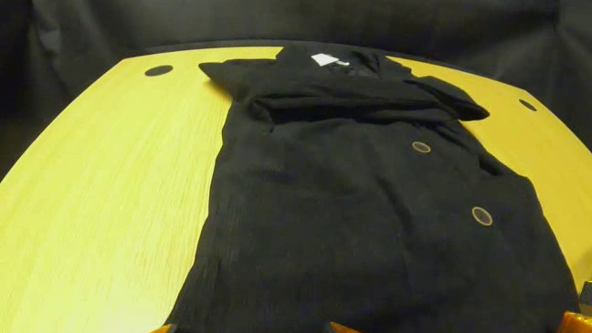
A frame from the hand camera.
Depth ordering question: the point at (182, 239) in front of the point at (418, 194) relative to the camera? True or false? true
I need to know if the point at (226, 236) is closer than 8 cm to the camera. True or false? false
Which is more close to camera, the yellow bench @ (55, 243) or the point at (206, 33)? Use a full sentence. Between the point at (206, 33) and the yellow bench @ (55, 243), the nearer to the camera turns out to be the yellow bench @ (55, 243).
Verify: the point at (327, 318) has smaller depth from the camera than the black garment @ (365, 243). True or false? true
Checking: how far is the point at (349, 9) from my camera right now? Give it in centimeters. Use a full sentence. From the look of it, the point at (349, 9) is 66.3 cm from the camera.
How far away from the viewer does the point at (181, 216) sit? Give it in centimeters. Use a full sentence. The camera is separated from the point at (181, 216) by 19.6 cm.
In three-dimensional space, how far apart are the yellow bench @ (55, 243) and the black garment @ (365, 243)? Give it in centimeters. Use a full sentence. The black garment @ (365, 243) lies at a distance from the yellow bench @ (55, 243) of about 23.2 cm.
